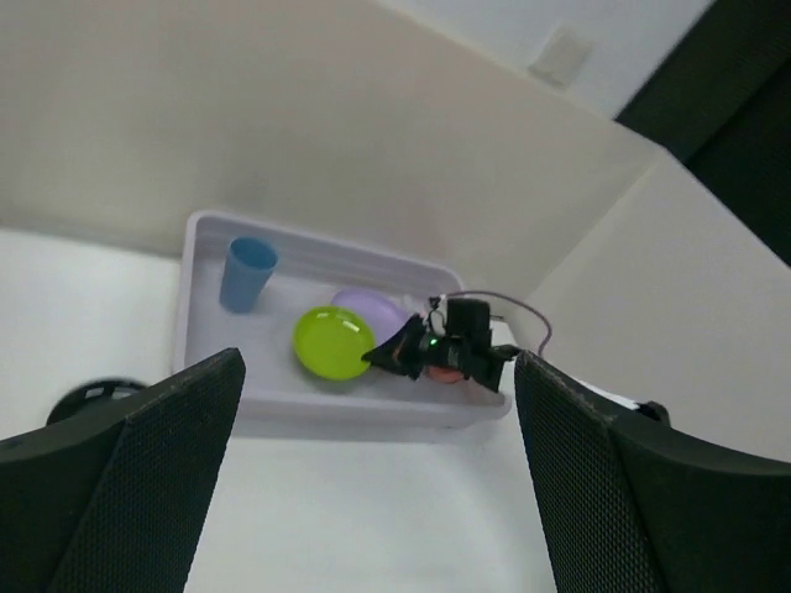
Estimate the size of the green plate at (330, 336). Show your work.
True size ~ 13.0 cm
Endpoints: (295, 331), (364, 352)
Size in the image = sqrt((364 - 295)**2 + (352 - 331)**2) = 72 px
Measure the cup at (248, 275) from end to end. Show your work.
True size ~ 13.4 cm
Endpoints: (242, 313), (255, 238)
Size in the image = sqrt((255 - 242)**2 + (313 - 238)**2) = 76 px
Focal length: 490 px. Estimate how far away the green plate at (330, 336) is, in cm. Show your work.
Depth = focal length * true size / size in the image = 490 * 13.0 / 72 = 88.5 cm
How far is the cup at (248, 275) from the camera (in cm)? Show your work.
Depth = focal length * true size / size in the image = 490 * 13.4 / 76 = 86.4 cm
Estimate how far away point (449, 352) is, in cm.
77.2
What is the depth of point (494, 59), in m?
0.78
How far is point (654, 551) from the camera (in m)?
0.07
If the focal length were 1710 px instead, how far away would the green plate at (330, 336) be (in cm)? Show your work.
Depth = focal length * true size / size in the image = 1710 * 13.0 / 72 = 308.8 cm
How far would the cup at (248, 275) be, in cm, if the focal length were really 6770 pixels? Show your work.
Depth = focal length * true size / size in the image = 6770 * 13.4 / 76 = 1193.7 cm
